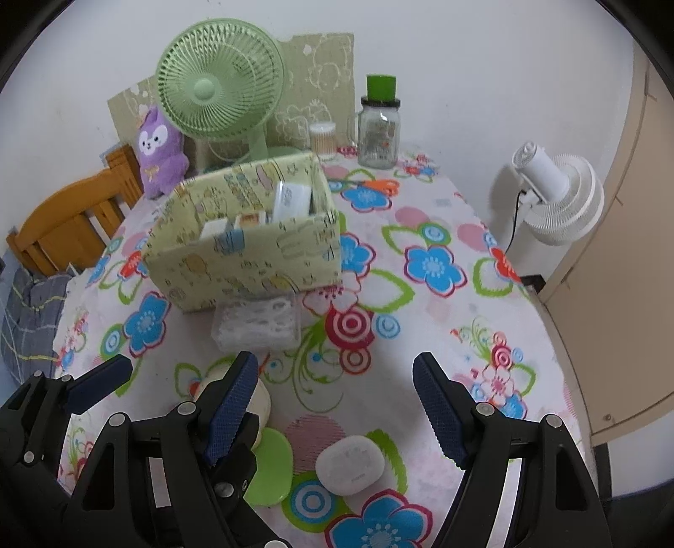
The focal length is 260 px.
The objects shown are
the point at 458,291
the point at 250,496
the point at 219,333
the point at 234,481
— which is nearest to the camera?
the point at 234,481

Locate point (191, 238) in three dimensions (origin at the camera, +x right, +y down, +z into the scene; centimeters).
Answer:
(-19.3, -6.7, 30.6)

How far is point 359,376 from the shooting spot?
0.226m

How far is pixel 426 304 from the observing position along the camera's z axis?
0.270 m

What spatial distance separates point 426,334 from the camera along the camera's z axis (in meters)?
0.247

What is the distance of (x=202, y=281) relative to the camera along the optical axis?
23.4 cm

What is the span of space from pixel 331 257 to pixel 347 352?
0.299 feet

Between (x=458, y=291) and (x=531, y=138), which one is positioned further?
(x=531, y=138)

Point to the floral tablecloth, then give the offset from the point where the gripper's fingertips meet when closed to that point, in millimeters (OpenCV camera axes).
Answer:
(426, 312), offset (95, -11, 134)

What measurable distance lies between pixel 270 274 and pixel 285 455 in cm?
16.5

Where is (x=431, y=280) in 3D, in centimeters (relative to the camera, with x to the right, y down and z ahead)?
(11.3, -1.0, 29.0)

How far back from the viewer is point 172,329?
0.261m

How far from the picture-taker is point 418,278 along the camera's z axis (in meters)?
0.292

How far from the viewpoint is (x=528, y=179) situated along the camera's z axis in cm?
46.9

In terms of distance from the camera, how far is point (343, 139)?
0.536 meters

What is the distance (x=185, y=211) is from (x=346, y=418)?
0.314 meters

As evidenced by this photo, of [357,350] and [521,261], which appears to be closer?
[357,350]

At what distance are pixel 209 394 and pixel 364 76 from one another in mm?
609

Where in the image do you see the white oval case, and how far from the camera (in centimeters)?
(351, 465), 16.2 centimeters
